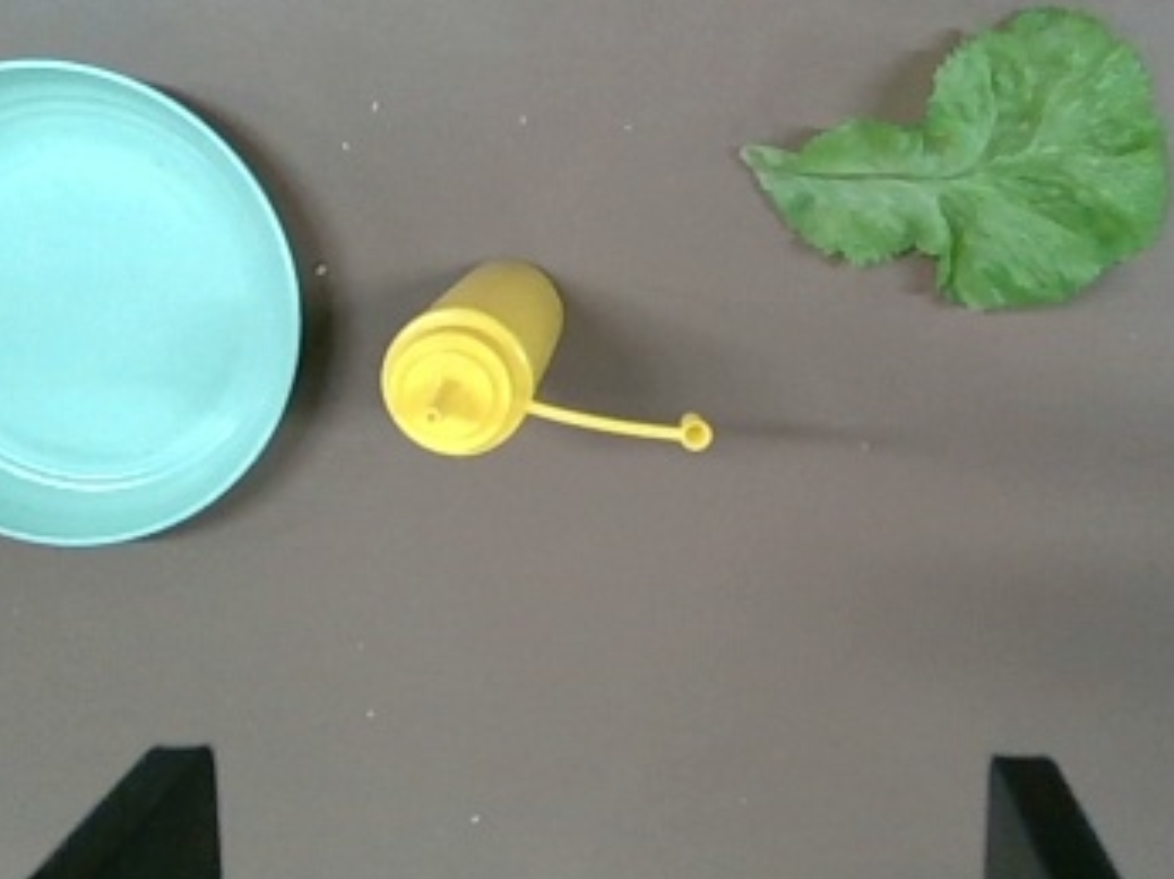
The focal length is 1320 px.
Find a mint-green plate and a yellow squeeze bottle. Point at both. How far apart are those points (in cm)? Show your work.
Mint-green plate: at (55, 286), depth ≈ 54.2 cm
Yellow squeeze bottle: at (469, 361), depth ≈ 40.2 cm
Offset across the image ≈ 19.8 cm
Depth offset = 54.2 − 40.2 = 14.0 cm
Total distance = √(offset across the image² + depth offset²) = √(19.8² + 14.0²) = 24.2 cm
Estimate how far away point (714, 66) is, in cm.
53.1
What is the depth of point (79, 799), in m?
0.588
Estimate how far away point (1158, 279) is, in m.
0.546
